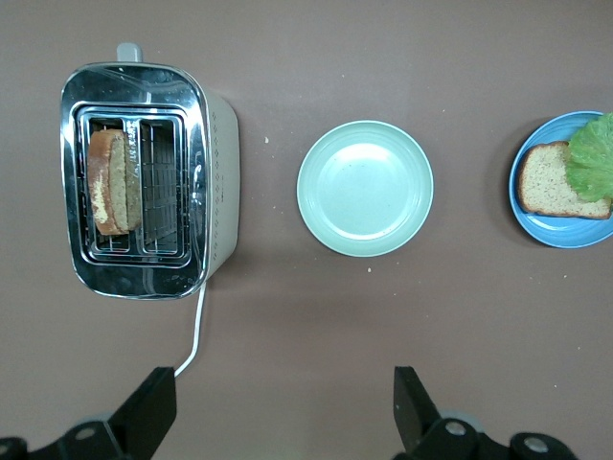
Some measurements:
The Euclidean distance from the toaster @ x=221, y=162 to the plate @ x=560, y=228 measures 51.0 cm.
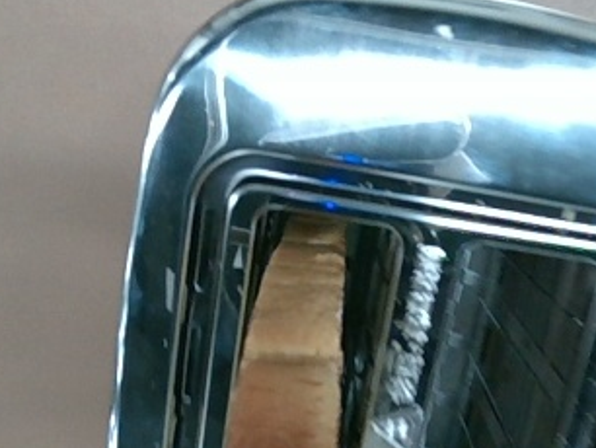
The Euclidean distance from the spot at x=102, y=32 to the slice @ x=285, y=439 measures 29.1 cm.
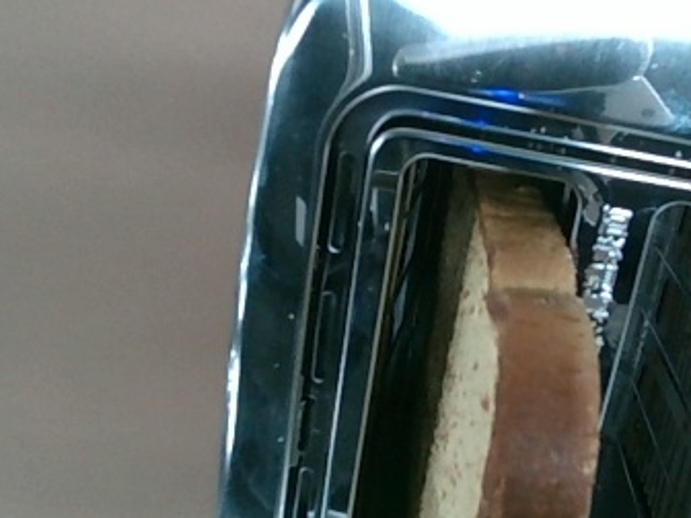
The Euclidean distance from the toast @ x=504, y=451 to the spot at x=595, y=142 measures 6.3 cm.
